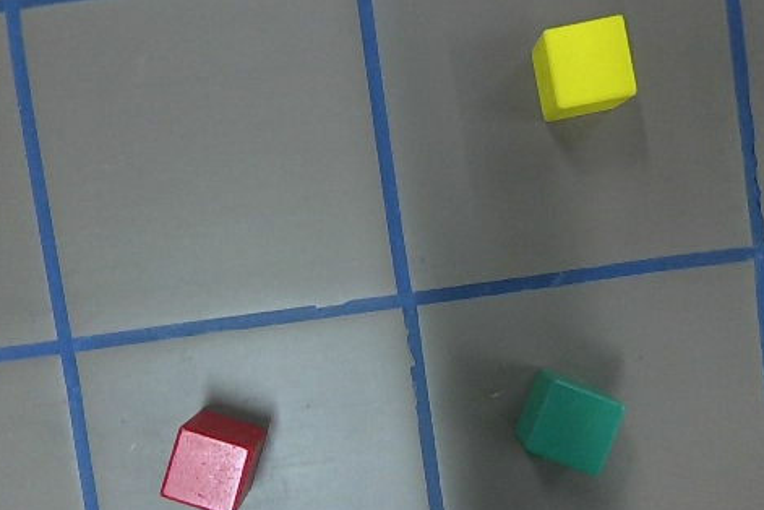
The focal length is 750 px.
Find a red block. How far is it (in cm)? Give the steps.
Position in the image: (218, 447)
Edges: (199, 508), (227, 418)
Size in the image = √((227 - 199)² + (508 - 418)²) = 94 px
Actual size ≈ 6.1 cm
Depth = focal length × actual size / size in the image = 750 × 6.1 / 94 = 48.7 cm
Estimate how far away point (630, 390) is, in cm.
51.8
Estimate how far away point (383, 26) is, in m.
0.507
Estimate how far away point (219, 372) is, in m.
0.523
